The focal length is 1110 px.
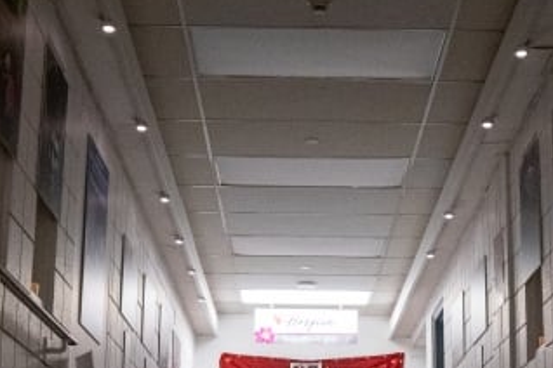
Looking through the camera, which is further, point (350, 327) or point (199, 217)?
point (350, 327)

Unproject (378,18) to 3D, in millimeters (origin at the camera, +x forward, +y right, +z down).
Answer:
(6994, 636, -1031)

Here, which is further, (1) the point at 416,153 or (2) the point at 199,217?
(2) the point at 199,217

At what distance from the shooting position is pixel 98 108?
8.22 metres

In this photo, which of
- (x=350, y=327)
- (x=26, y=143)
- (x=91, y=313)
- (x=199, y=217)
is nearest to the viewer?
(x=26, y=143)

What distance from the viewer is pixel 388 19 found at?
7019mm

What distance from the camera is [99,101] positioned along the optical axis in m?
8.17

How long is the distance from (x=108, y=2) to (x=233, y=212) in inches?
176

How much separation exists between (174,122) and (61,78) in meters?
1.75

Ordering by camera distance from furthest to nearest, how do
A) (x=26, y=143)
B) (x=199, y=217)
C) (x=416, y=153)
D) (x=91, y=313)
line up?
(x=199, y=217) → (x=416, y=153) → (x=91, y=313) → (x=26, y=143)

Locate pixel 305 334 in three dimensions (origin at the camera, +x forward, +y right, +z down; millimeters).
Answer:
(14409, 375, 1964)

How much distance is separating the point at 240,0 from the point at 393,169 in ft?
10.7

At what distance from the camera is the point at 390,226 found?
36.8 feet

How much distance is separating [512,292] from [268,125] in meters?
2.30

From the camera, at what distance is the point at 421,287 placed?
13198 millimetres

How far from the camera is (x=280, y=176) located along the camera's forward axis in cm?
986

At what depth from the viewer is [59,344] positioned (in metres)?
6.74

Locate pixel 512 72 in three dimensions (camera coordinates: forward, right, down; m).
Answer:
(7.51, 1.59, -0.75)

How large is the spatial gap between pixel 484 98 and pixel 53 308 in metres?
3.37

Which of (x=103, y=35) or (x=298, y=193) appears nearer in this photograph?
(x=103, y=35)

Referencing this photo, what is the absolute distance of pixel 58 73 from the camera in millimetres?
6943

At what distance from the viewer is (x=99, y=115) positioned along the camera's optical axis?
8309mm

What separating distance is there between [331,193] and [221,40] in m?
3.26
